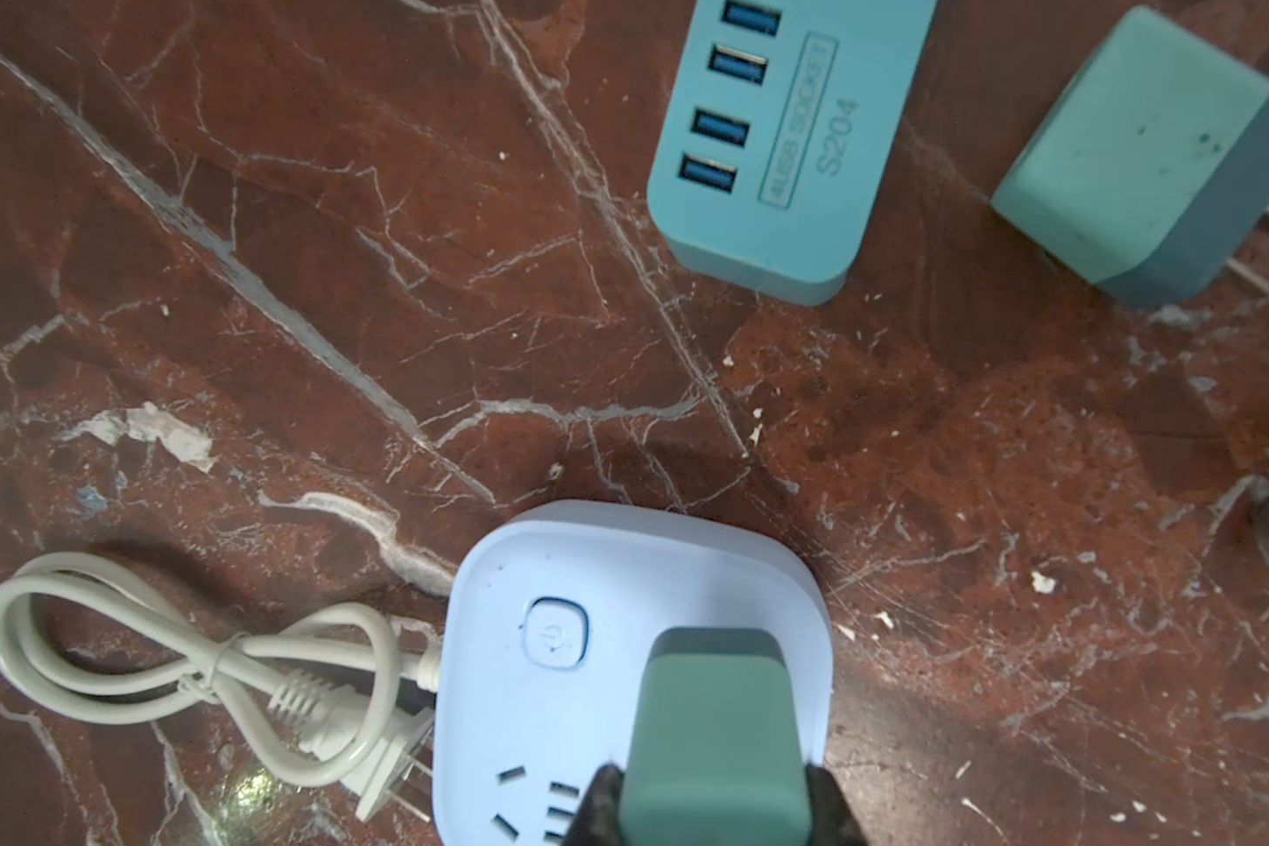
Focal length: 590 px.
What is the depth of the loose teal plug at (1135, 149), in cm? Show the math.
Actual span ≈ 4.7 cm
Endpoints: (1062, 94), (1248, 233)
Span in pixels = sqrt((1248 - 1062)^2 + (233 - 94)^2) = 232 px
Distance from the camera = focal length * actual span / span in pixels = 590 * 4.7 / 232 = 12.0 cm
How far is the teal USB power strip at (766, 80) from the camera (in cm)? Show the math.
Actual span ≈ 4.9 cm
Endpoints: (682, 54), (898, 121)
Span in pixels = sqrt((898 - 682)^2 + (121 - 54)^2) = 226 px
Distance from the camera = focal length * actual span / span in pixels = 590 * 4.9 / 226 = 12.8 cm
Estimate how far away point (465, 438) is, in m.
0.18
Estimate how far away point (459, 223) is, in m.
0.17
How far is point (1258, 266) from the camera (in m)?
0.15
